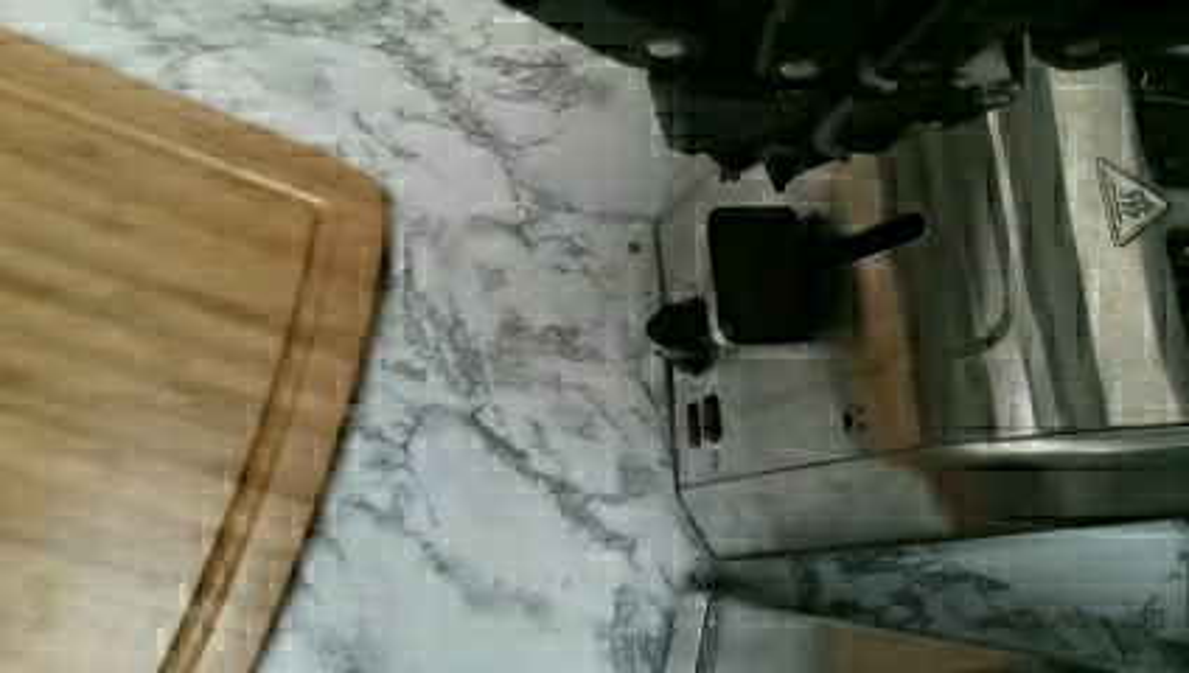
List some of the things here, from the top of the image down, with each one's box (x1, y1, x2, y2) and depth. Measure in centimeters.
1. wooden cutting board: [0, 31, 381, 673]; 30.2 cm
2. silver toaster: [659, 67, 1189, 558]; 19.8 cm

